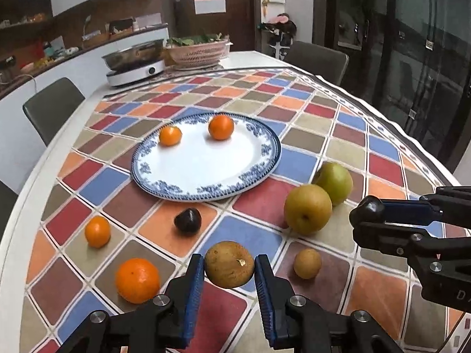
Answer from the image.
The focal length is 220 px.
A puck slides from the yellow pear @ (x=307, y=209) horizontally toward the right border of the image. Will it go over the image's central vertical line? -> No
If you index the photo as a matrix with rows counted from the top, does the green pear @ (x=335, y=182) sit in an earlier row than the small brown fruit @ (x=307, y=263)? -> Yes
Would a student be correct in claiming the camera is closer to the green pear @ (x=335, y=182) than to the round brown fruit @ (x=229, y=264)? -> No
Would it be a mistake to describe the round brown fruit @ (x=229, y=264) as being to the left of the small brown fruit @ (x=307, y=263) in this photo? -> No
